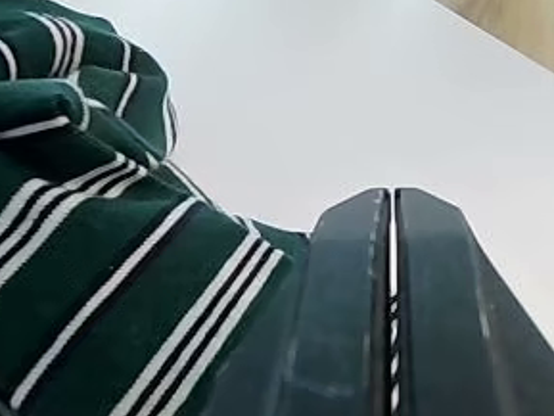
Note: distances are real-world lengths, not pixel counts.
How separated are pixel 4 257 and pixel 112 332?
0.024 metres

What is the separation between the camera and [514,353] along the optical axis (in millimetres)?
60

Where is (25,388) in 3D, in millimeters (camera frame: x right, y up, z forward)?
(-44, -32, 114)

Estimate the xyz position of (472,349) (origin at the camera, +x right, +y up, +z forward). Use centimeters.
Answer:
(2.1, -1.5, 6.0)

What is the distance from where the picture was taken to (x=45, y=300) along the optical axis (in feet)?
0.383

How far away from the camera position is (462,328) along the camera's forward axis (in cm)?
6.2

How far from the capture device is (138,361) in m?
0.117

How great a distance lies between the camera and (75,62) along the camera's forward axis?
17.3cm

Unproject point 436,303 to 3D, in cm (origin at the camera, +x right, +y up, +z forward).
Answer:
(1.8, -1.1, 6.4)

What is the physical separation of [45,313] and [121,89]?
8.4 centimetres

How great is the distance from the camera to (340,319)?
0.212 feet

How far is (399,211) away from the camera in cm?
8.4

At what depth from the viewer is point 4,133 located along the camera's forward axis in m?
0.123

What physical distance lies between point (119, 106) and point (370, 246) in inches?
4.83

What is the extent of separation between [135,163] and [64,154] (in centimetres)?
1.4

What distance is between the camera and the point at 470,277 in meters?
0.067
